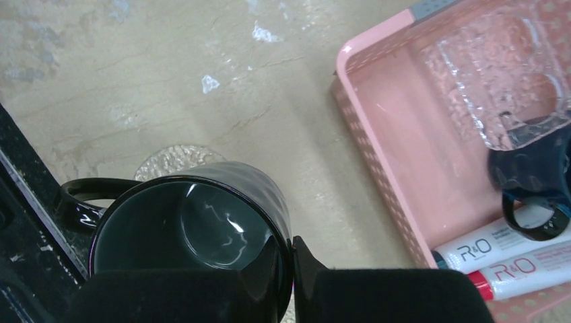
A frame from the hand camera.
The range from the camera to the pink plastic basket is 29 cm.
